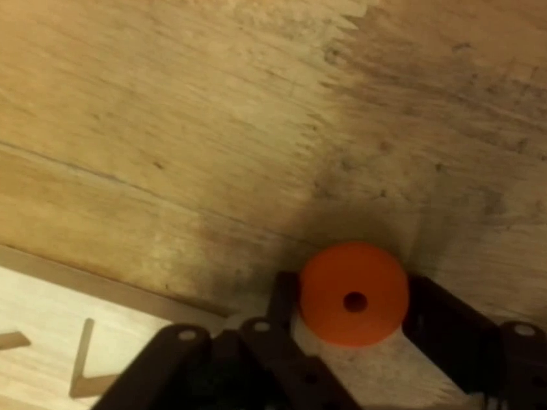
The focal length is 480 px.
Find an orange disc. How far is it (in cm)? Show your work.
Location: (352, 277)
Opposite edges: (354, 242), (354, 346)
Apparent span = 346 − 242 = 104 px
Actual span ≈ 3.5 cm
Depth = focal length × actual span / apparent span = 480 × 3.5 / 104 = 16.2 cm
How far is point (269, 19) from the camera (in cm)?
13.7
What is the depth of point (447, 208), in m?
0.153
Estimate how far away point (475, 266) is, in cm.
15.9
